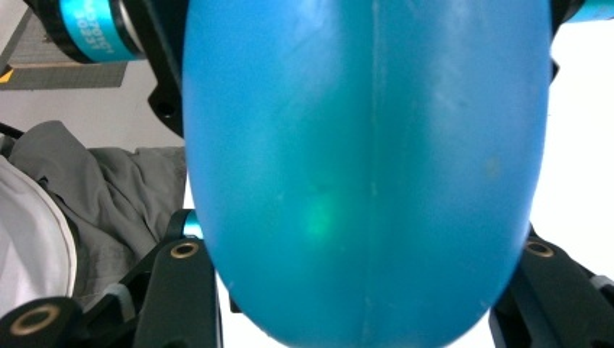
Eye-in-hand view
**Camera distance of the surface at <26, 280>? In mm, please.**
276

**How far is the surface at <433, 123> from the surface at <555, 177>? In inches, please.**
14.5

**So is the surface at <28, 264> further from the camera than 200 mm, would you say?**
yes

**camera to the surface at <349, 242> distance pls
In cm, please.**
4.8

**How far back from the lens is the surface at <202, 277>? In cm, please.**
6.4

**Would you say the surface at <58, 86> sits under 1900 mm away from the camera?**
yes

